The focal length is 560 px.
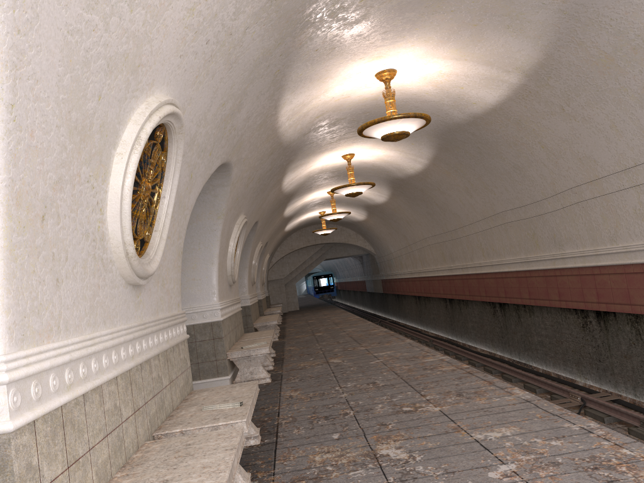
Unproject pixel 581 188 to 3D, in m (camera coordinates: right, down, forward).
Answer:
(3.78, -0.77, 8.13)

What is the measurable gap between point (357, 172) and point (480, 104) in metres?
6.35

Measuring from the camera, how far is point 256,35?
456cm

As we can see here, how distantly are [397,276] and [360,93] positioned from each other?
51.4 feet

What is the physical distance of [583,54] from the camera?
612 centimetres

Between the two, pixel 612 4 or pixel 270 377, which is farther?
pixel 270 377

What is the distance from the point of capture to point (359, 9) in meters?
5.48

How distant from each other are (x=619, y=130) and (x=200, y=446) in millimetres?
6104

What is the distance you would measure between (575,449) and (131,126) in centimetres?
343

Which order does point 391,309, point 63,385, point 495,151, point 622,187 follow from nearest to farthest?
point 63,385
point 622,187
point 495,151
point 391,309

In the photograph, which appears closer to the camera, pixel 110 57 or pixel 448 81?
pixel 110 57

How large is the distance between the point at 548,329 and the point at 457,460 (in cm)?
743

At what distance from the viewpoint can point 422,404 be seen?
5.45 meters

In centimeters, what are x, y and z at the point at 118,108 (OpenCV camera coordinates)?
(-107, -70, 292)

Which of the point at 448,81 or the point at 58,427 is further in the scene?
the point at 448,81

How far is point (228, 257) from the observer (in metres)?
9.02

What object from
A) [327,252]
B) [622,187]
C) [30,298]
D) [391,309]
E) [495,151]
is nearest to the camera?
[30,298]

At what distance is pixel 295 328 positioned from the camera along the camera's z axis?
16947 mm

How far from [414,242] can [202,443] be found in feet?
53.1

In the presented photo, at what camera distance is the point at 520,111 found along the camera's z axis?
7.97 m

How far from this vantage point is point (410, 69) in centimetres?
759

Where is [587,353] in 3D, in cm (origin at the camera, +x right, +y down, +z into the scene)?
(434, 183, 913)

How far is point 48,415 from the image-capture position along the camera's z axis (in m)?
2.19
